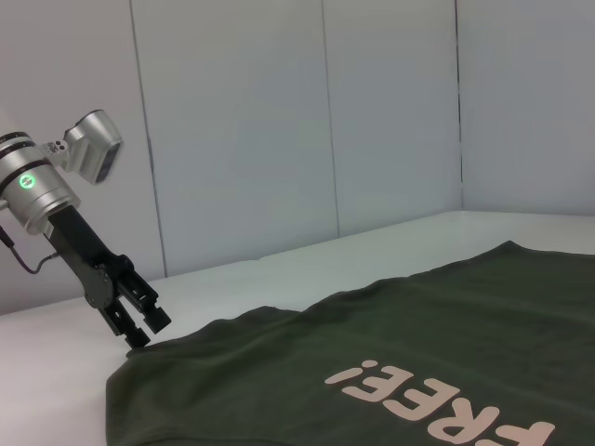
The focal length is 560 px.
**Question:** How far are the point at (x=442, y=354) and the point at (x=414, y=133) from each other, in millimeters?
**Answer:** Roughly 860 millimeters.

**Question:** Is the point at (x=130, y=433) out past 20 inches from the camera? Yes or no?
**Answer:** No.

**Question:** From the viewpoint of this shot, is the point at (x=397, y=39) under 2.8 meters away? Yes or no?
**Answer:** Yes.

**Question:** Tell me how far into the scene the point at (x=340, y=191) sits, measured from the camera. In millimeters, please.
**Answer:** Roughly 1169 millimeters.

